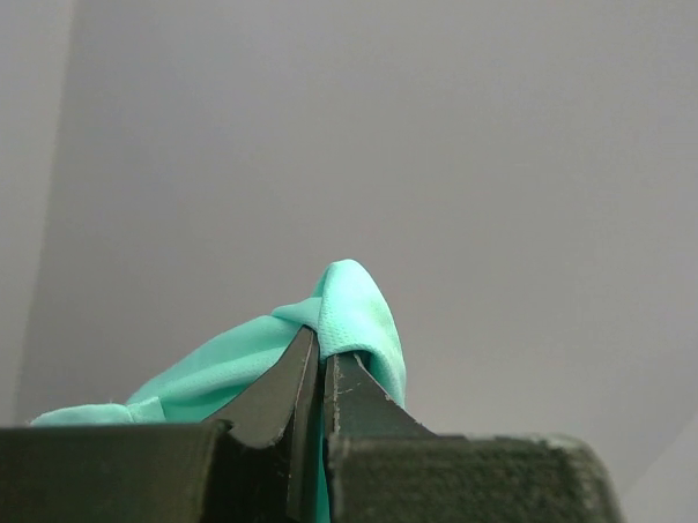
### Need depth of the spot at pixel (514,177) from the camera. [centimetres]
around 62.1 cm

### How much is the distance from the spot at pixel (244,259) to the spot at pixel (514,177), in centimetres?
around 39.3 cm

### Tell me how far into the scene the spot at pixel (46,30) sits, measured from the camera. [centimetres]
around 51.0 cm

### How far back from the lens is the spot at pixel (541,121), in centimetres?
around 59.9 cm

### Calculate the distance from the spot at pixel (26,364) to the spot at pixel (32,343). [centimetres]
around 3.2 cm

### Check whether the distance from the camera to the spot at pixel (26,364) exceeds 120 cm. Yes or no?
no

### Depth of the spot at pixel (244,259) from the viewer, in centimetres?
around 63.0 cm

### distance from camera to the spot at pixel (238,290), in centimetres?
around 64.4 cm

